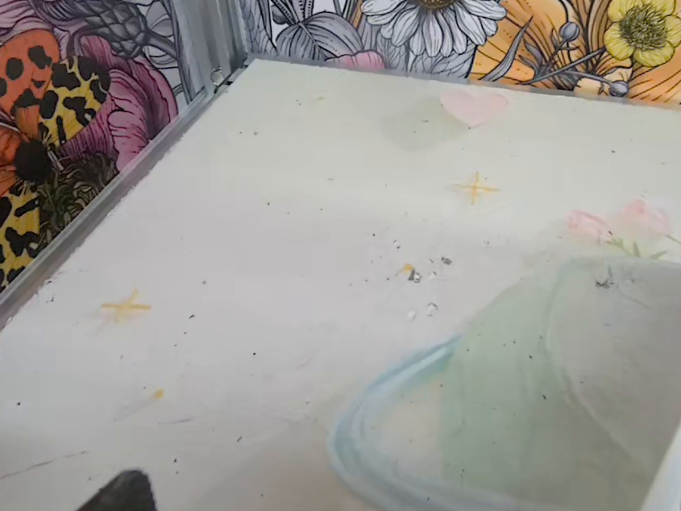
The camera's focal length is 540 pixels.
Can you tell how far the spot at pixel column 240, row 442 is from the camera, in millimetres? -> 229 millimetres
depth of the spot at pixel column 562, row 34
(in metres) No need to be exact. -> 0.40 metres
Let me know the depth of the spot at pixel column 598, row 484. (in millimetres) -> 198 millimetres
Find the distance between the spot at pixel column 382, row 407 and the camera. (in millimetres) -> 231 millimetres
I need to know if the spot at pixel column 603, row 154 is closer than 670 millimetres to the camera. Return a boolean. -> true
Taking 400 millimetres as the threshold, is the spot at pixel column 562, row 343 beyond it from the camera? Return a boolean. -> false
